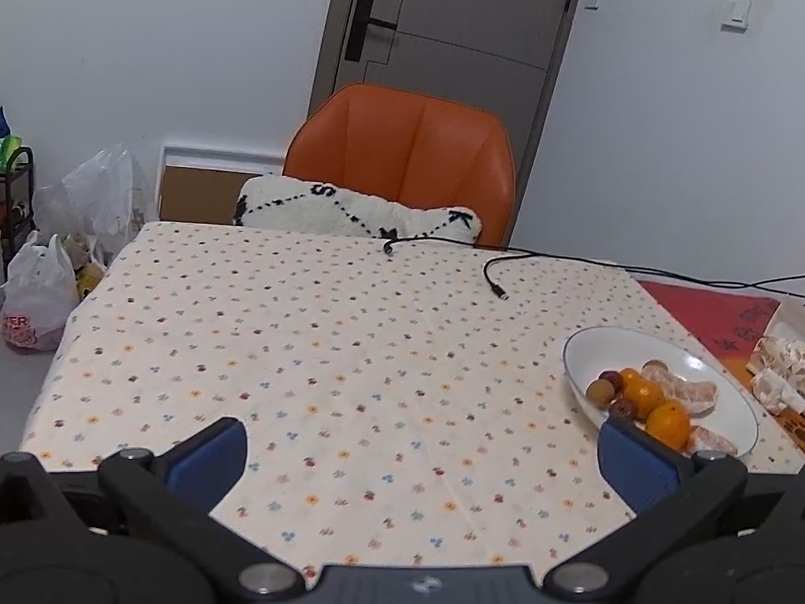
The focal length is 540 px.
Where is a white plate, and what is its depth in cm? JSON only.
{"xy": [588, 351], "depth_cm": 49.6}
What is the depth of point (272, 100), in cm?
164.5
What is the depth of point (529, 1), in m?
1.693
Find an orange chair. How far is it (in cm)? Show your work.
Location: (409, 161)
Endpoints: (311, 116), (516, 189)
Size in pixels = sqrt((516 - 311)^2 + (189 - 116)^2) = 218 px
Actual size: about 43.9 cm
Distance = focal length * actual size / size in pixels = 540 * 43.9 / 218 = 108.7 cm
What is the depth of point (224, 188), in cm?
163.7
